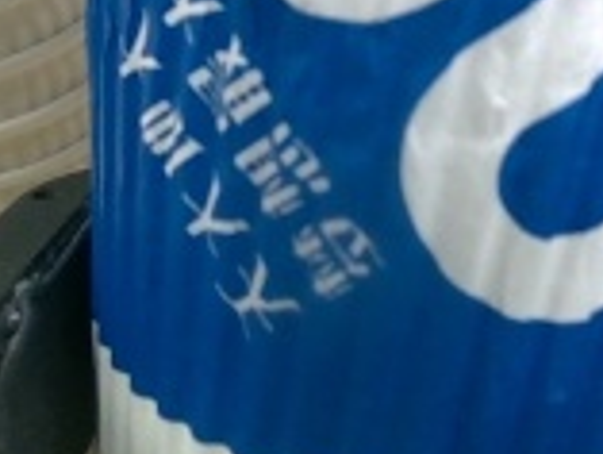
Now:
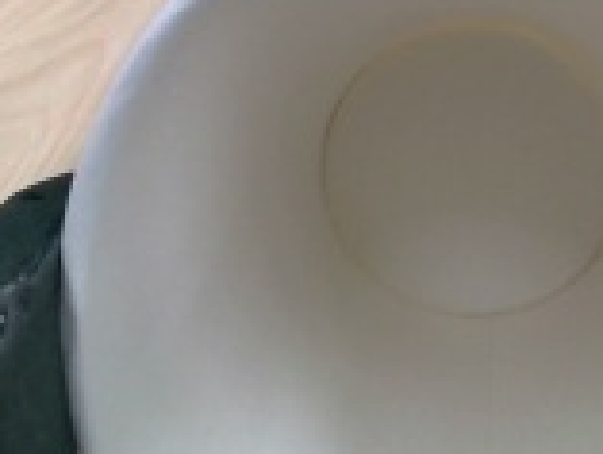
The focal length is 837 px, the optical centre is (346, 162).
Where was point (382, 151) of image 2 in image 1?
out of view
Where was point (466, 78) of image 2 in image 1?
out of view
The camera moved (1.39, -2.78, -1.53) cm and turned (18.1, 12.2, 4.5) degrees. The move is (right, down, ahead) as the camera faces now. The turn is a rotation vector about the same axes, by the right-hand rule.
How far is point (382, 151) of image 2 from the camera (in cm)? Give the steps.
Same point in image 1: out of view, so can't triangulate
Estimated depth ≈ 11.6 cm
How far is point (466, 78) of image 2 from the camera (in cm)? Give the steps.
Same point in image 1: out of view, so can't triangulate
Estimated depth ≈ 11.0 cm
